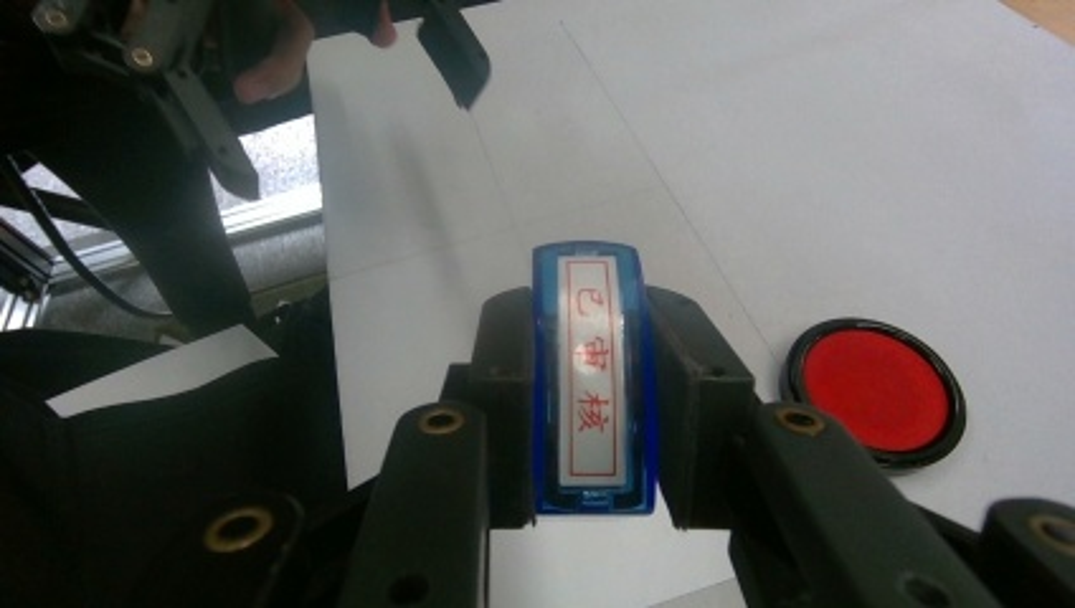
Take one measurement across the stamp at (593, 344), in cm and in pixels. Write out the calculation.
Physical size: about 5.1 cm
Edge pixels: (592, 241), (596, 512)
Apparent size = sqrt((596 - 592)^2 + (512 - 241)^2) = 271 px
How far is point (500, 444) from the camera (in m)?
0.078
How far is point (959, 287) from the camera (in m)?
0.267
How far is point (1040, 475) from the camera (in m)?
0.215
